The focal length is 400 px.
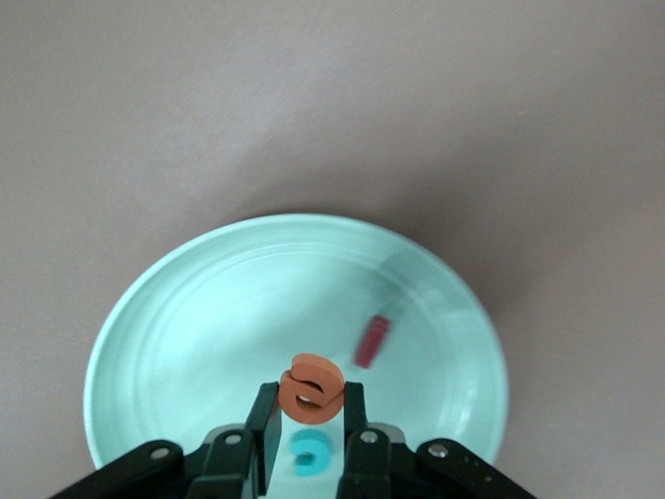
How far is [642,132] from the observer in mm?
197

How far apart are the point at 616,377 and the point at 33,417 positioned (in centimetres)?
31.7

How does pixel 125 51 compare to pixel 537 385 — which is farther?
pixel 537 385

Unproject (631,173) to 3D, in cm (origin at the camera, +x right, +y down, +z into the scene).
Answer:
(14.9, -4.1, 20.1)

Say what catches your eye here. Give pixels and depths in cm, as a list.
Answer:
- green plate (187, 342): 19.7 cm

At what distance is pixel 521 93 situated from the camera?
0.19 m

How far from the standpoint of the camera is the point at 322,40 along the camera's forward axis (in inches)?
7.00

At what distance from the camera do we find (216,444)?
0.12 m

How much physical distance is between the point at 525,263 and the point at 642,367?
0.10 metres

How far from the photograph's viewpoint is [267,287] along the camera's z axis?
19.4 centimetres

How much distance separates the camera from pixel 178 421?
0.670ft

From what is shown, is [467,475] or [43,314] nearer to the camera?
[467,475]

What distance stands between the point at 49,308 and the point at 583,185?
0.27 m

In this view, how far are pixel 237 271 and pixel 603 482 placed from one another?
9.86 inches

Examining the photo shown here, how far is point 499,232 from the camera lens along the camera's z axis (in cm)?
20.2

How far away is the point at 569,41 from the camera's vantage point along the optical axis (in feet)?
0.61

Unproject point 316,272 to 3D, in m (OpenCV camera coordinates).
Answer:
(-0.009, 0.009, 0.194)

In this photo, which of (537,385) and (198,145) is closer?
(198,145)
